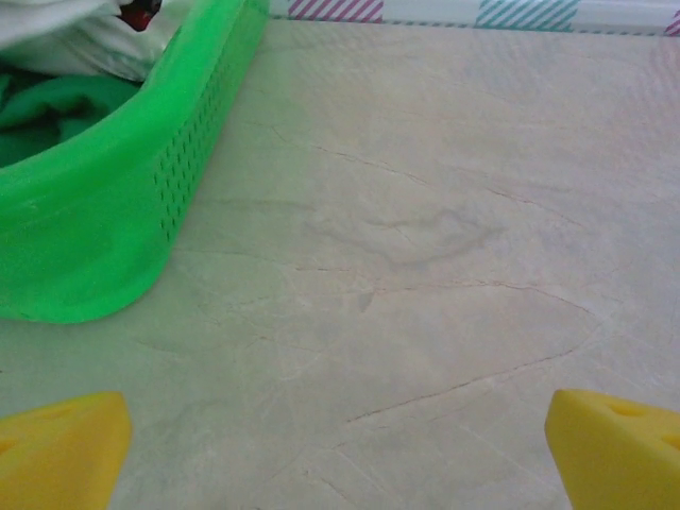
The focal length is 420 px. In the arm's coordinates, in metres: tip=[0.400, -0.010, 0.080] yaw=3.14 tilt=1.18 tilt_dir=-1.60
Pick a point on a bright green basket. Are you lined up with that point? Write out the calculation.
Bright green basket: at (128, 202)
Where the gripper would land if lowered vertically: (329, 482)
Gap right in the picture ≈ -0.064 m
Gap up in the picture ≈ 0.063 m
Picture right, in the arm's axes = (cos(yaw), sin(yaw)) = (cos(3.14), sin(3.14)) = (-1.000, 0.002)
Picture up, in the arm's axes = (-sin(yaw), cos(yaw)) = (-0.002, -1.000)
Move = gap right × picture right + gap up × picture up = -0.064 × (-1.000, 0.002) + 0.063 × (-0.002, -1.000) = (0.064, -0.063) m
Target = tip + move = (0.400, -0.010) + (0.064, -0.063) = (0.464, -0.073) m
Distance to move = √(0.064² + (-0.063)²) = 0.090 m
Lined up (within 0.02 m)? 0.090 ≥ 0.02, so no
